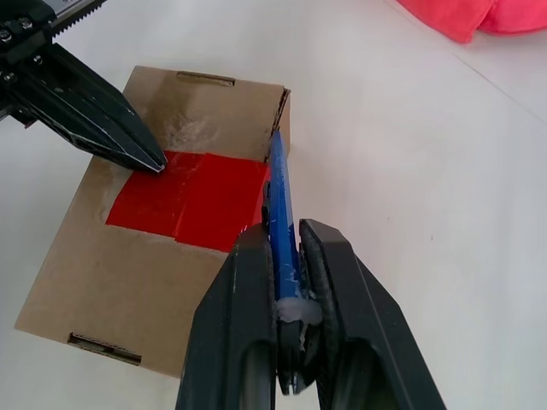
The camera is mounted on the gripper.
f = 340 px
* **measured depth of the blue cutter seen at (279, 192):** 100 mm
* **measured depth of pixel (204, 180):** 152 mm
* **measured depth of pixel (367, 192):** 213 mm
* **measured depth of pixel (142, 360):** 124 mm
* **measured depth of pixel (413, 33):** 259 mm
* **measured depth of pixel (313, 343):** 63 mm
